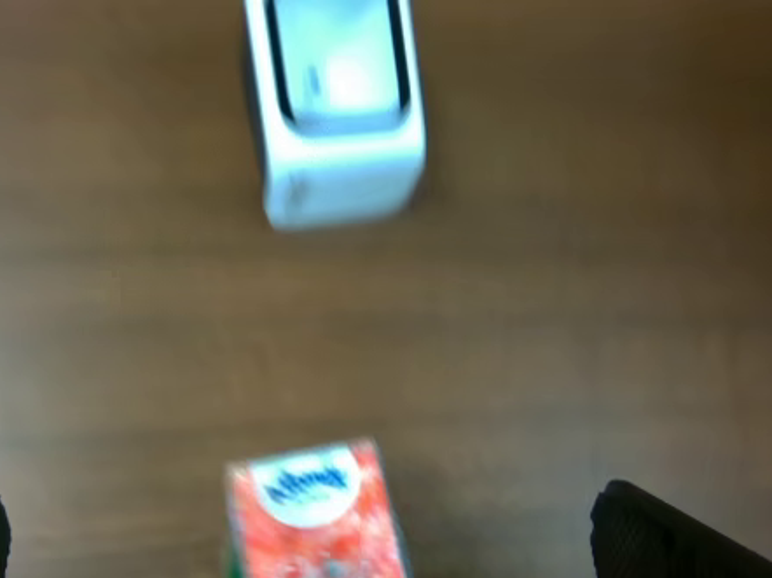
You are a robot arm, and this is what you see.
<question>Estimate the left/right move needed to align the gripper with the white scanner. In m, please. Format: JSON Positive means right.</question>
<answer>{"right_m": 0.015}</answer>
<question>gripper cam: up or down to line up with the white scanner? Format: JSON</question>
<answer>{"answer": "up"}</answer>
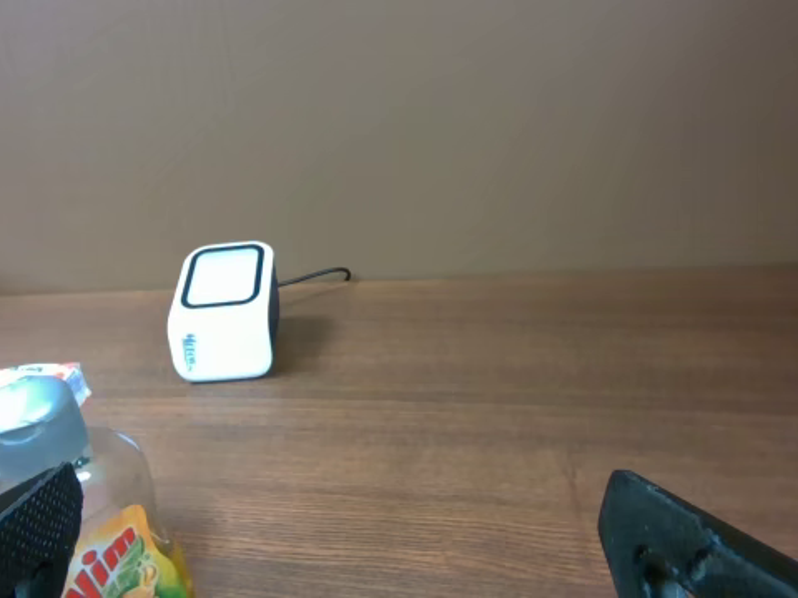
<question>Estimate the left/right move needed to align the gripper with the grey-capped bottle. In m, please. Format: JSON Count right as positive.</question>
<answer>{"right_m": -0.100}</answer>
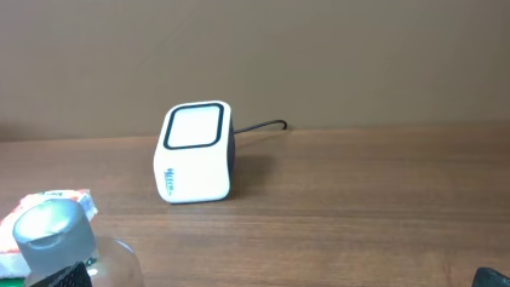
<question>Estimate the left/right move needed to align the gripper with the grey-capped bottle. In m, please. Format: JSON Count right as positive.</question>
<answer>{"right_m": -0.099}</answer>
